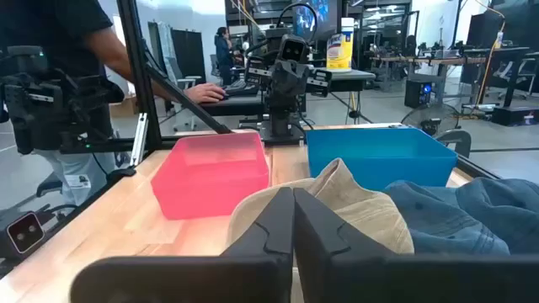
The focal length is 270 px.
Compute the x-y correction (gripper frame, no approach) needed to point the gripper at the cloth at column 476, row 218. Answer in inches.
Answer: 9.6 in to the right; 5.3 in down
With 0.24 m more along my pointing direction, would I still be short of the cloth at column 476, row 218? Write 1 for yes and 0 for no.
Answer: 0
